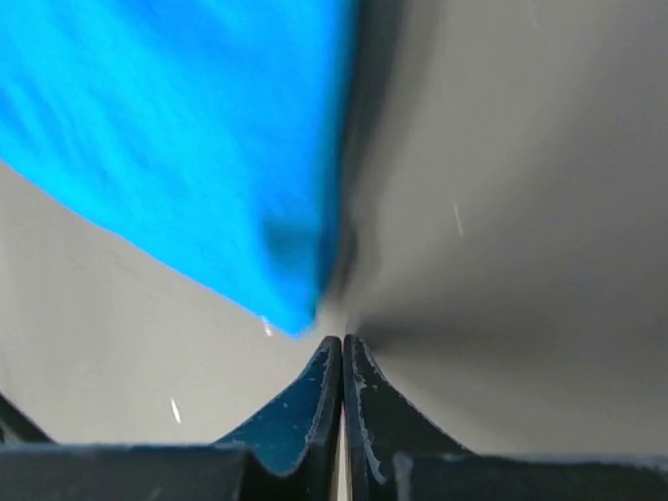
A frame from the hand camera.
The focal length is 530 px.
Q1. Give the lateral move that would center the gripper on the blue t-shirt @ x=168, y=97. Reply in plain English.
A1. 1.9 inches to the left or so.

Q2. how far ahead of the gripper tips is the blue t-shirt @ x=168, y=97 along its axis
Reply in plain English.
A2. The blue t-shirt @ x=168, y=97: 2.0 inches.

